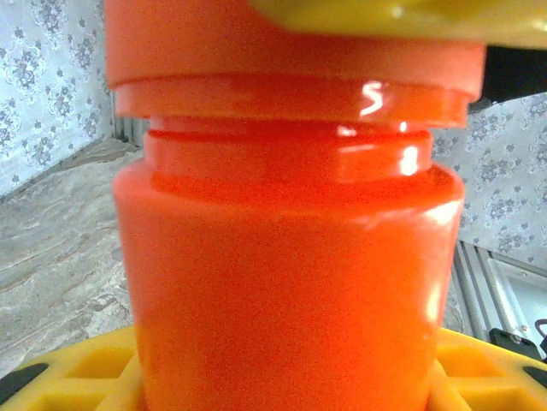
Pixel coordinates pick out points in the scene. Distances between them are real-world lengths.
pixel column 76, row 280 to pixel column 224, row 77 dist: 45.5 cm
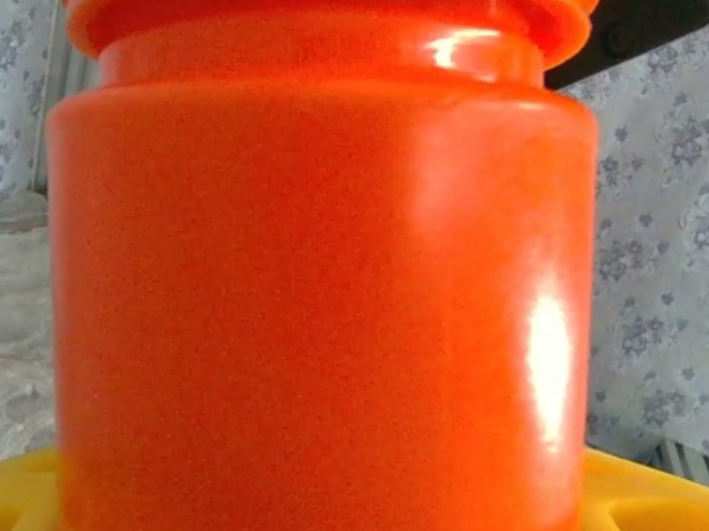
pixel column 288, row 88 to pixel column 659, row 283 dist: 68.4 cm
